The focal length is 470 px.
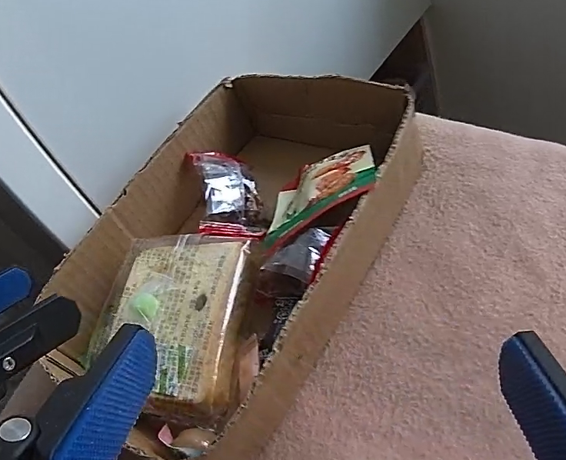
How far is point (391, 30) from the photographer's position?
25.16 inches

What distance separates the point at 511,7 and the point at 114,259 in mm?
662

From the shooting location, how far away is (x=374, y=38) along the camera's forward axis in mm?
612

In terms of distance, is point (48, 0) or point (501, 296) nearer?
point (501, 296)

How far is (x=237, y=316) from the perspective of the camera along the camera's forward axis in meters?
0.267

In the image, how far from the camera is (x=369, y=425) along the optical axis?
22.8 cm

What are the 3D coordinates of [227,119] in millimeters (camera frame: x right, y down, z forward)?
(-46, -89, 379)

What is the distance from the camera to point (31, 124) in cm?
30.5

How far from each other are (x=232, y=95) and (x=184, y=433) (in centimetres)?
26.1

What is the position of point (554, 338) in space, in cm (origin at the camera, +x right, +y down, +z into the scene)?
(14.2, 5.9, 21.7)

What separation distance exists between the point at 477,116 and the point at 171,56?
2.145 feet

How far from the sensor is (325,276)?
0.225 m

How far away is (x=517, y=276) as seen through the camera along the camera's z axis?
0.810ft

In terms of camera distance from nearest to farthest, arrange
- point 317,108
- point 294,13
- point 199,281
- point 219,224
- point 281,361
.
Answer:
point 281,361
point 199,281
point 219,224
point 317,108
point 294,13

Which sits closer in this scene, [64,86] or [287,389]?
[287,389]

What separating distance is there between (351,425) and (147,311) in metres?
0.130

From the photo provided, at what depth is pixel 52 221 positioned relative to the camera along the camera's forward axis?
1.099 feet

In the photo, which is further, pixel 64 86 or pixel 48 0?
pixel 64 86

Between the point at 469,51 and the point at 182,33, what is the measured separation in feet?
1.816

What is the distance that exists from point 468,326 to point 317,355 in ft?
0.278

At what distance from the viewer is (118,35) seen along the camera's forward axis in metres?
0.336

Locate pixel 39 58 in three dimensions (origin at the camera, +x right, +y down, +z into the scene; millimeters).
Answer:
(-177, -119, 293)

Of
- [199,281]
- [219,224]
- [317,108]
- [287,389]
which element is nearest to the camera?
[287,389]
